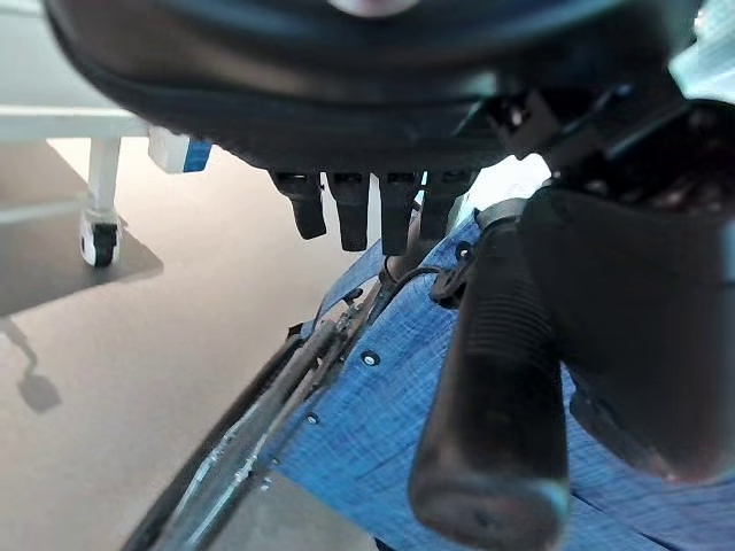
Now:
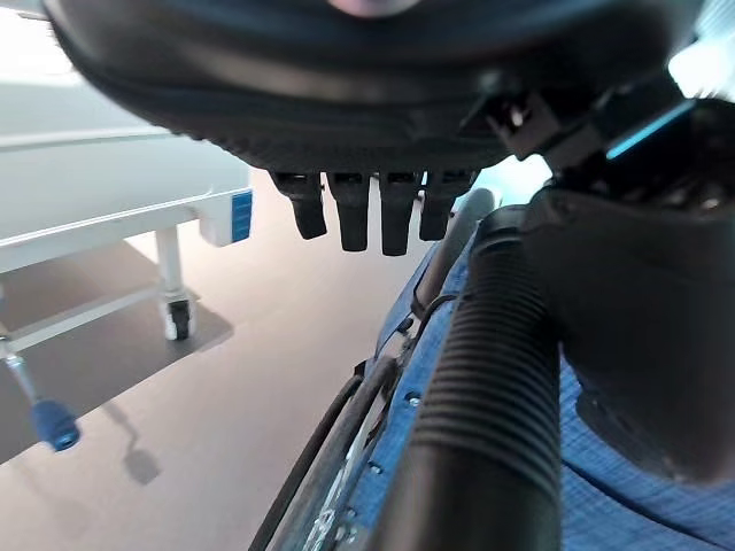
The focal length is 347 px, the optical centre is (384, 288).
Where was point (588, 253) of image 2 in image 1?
on the gripper
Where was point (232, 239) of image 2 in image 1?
[184, 168]
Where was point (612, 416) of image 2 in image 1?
on the gripper
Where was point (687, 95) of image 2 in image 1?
on the gripper
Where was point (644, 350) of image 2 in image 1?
on the gripper
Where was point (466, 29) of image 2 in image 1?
on the gripper
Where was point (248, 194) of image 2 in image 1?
hidden
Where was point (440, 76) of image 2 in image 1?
on the gripper
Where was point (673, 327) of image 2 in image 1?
on the gripper
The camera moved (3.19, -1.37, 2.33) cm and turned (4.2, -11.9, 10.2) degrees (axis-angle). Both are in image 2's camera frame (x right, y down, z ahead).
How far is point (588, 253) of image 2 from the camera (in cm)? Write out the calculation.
Match in image 1: it moves with the camera, so can't triangulate
Depth ≈ 5.1 cm
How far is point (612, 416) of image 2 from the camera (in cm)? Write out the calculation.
Match in image 1: it moves with the camera, so can't triangulate
Depth ≈ 5.9 cm
